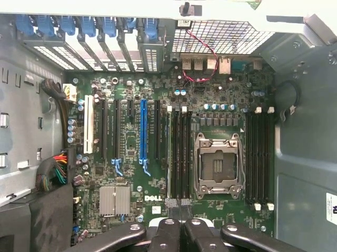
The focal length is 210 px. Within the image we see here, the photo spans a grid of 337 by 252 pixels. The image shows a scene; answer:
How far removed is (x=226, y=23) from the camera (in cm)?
21.1

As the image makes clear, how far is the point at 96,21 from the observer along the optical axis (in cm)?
20.2

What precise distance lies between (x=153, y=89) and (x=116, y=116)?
2.81 inches

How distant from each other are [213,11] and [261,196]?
27.6 cm

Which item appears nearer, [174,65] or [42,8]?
[42,8]

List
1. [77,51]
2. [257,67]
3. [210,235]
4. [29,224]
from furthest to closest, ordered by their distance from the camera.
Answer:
[257,67] → [77,51] → [29,224] → [210,235]

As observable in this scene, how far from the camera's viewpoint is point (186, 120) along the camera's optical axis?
1.053 ft

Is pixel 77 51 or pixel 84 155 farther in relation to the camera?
pixel 84 155

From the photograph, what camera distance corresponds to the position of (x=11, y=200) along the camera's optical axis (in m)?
0.200

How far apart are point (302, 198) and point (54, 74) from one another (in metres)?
0.374

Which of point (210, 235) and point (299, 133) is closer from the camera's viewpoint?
point (210, 235)

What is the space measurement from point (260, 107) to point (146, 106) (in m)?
0.172

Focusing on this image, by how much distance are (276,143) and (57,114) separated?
33.9cm

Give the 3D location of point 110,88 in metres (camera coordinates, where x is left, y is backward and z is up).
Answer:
(0.089, -0.321, 0.062)

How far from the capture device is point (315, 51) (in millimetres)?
212

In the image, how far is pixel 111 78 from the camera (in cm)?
32.1

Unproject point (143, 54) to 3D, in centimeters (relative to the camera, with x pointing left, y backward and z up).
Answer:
(2.8, -24.2, 8.7)

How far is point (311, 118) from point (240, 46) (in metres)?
0.127

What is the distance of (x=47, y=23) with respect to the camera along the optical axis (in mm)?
197

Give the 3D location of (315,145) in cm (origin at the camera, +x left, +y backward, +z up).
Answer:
(-17.9, -24.9, -2.1)

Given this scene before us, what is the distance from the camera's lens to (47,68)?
27.0cm

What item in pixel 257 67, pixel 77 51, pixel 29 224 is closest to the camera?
pixel 29 224

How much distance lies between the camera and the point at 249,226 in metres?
0.325
